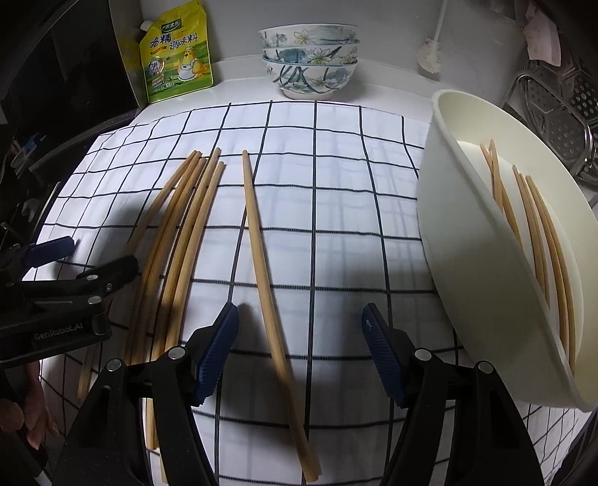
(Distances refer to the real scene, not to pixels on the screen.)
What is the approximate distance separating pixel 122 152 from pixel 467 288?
339mm

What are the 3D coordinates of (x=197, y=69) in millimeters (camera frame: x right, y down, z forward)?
(-163, -294, 248)

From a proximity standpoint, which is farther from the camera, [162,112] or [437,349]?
[162,112]

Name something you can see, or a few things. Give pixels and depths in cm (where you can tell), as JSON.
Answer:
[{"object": "yellow pouch", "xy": [176, 52]}, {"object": "desk", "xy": [388, 93], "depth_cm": 28.0}, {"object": "cream tub", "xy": [467, 232], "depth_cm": 8.1}]

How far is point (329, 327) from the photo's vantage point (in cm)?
12.1

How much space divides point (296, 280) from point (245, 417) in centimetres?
8.4

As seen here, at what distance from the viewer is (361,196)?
165 mm

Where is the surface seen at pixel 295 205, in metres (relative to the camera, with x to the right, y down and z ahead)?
(-0.003, -0.034, 0.159)

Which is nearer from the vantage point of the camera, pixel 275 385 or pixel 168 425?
pixel 168 425

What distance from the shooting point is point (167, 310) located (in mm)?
120

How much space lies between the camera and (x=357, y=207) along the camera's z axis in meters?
0.16

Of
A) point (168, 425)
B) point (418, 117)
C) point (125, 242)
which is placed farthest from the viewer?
point (418, 117)

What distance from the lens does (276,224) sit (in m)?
0.15

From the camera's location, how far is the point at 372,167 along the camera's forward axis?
18.1 cm

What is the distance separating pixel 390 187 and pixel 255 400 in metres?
0.18

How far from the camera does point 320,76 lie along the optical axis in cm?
19.4

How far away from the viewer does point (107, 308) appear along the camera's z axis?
4.65 inches

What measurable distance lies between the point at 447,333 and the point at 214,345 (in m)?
0.13
